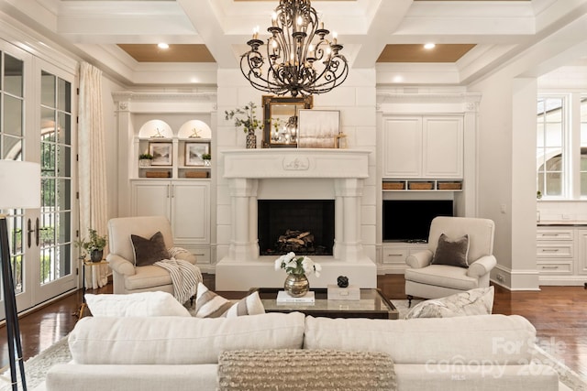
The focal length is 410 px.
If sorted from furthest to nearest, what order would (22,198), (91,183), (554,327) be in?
(91,183)
(554,327)
(22,198)

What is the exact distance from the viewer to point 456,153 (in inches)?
239

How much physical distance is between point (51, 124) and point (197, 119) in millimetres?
2264

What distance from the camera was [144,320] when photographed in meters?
1.51

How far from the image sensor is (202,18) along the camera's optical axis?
373cm

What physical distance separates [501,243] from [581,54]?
93.4 inches

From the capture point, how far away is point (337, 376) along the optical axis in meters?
1.33

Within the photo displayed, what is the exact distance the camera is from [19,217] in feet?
13.2

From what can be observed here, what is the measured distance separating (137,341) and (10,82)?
3.63 m

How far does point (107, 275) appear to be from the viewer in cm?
561

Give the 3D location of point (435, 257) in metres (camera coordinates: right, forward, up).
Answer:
(1.55, 4.47, -0.68)

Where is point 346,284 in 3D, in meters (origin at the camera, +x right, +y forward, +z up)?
(0.45, 3.52, -0.77)

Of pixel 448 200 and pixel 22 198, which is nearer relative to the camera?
pixel 22 198

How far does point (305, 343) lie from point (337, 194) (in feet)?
12.8

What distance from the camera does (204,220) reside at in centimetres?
612

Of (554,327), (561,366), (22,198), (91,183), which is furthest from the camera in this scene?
(91,183)

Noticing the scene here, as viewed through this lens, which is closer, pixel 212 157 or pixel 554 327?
pixel 554 327

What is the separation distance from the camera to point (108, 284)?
5422 millimetres

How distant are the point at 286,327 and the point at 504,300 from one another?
4.01 metres

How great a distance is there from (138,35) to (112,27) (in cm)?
27

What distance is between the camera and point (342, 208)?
5.28 metres

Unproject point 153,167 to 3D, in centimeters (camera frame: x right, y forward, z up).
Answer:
(-217, 634, 44)

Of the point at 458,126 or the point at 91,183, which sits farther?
the point at 458,126
